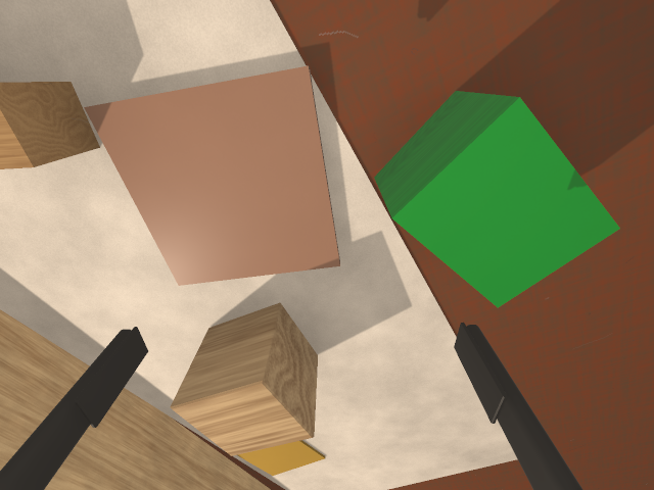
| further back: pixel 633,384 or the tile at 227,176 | pixel 633,384 |
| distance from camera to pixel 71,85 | 13 centimetres |
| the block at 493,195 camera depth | 11 centimetres |
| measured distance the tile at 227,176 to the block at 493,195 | 12 centimetres |
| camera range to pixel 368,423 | 28 centimetres |
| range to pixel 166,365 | 24 centimetres |
